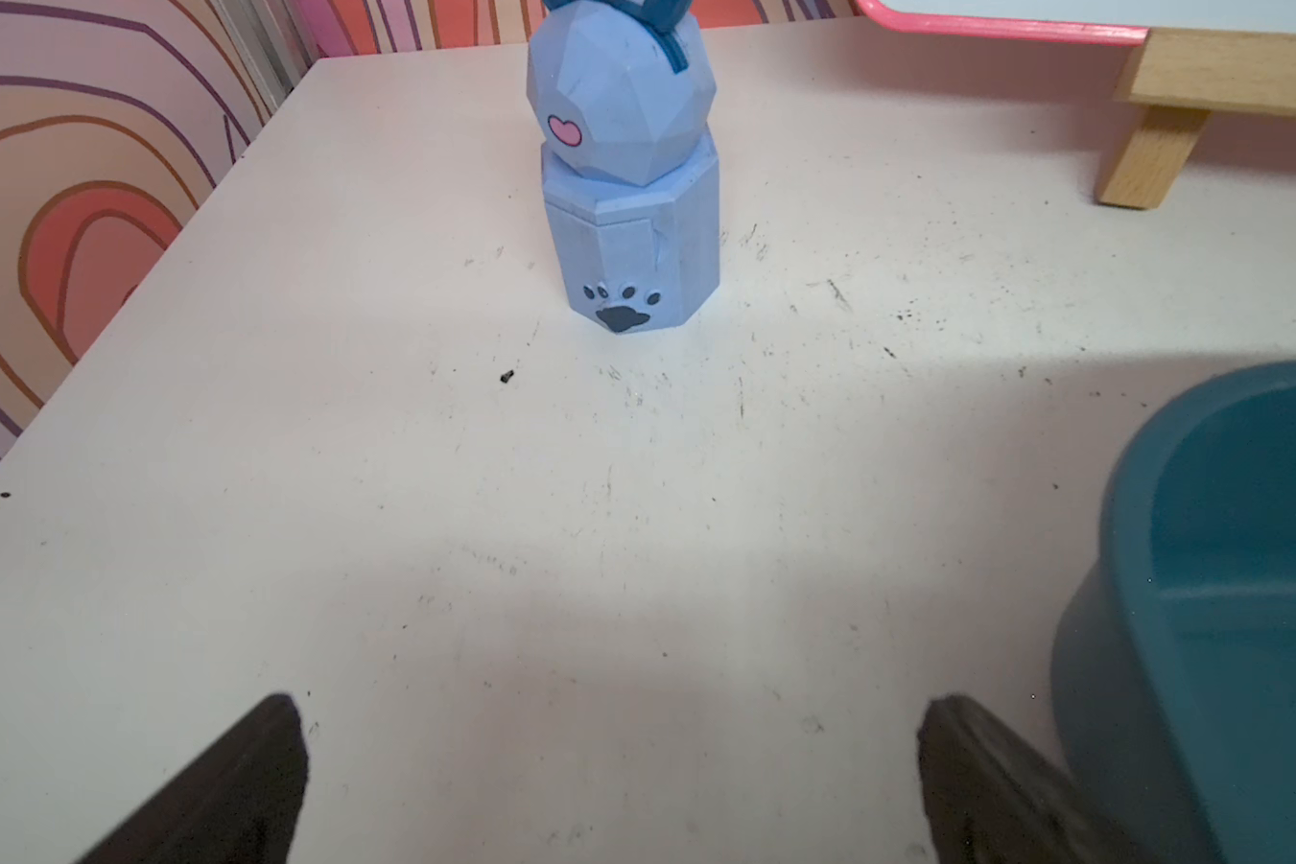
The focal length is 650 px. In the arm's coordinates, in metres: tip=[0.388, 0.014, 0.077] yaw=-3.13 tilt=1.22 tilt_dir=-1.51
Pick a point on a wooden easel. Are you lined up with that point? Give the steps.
Wooden easel: at (1192, 72)
Going straight down, the gripper lands at: (645, 824)
Offset right in the picture ≈ 0.181 m
Offset up in the picture ≈ 0.169 m
Picture right, in the arm's axes = (cos(yaw), sin(yaw)) = (cos(-3.13), sin(-3.13)) = (-1.000, -0.012)
Picture up, in the arm's axes = (-sin(yaw), cos(yaw)) = (0.012, -1.000)
Move = offset right * picture right + offset up * picture up = 0.181 * (-1.000, -0.012) + 0.169 * (0.012, -1.000) = (-0.179, -0.171) m
New position = tip + move = (0.388, 0.014) + (-0.179, -0.171) = (0.209, -0.157) m
Length of the move = sqrt((-0.179)^2 + (-0.171)^2) = 0.248 m
Lined up (within 0.02 m)? 0.248 >= 0.02, so no
